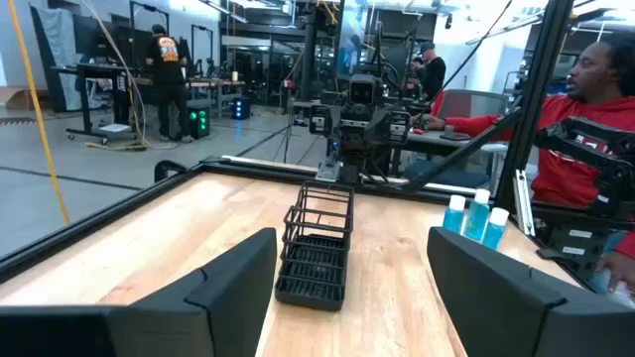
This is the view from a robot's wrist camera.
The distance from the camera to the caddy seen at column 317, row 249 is 1.5 feet.
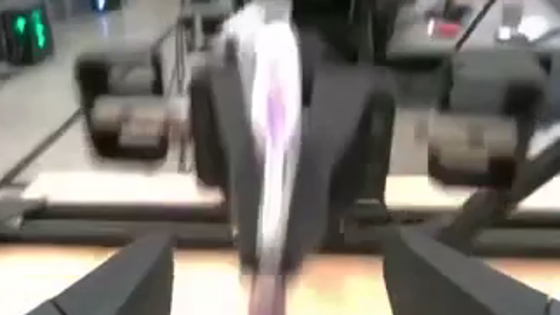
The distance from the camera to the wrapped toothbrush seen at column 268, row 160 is 0.5 feet.
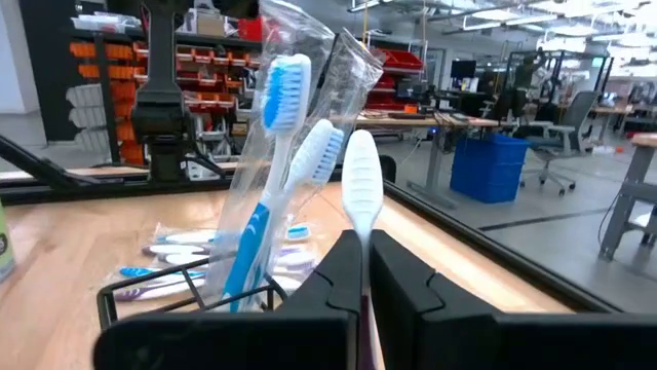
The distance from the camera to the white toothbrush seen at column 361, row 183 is 0.4 feet.
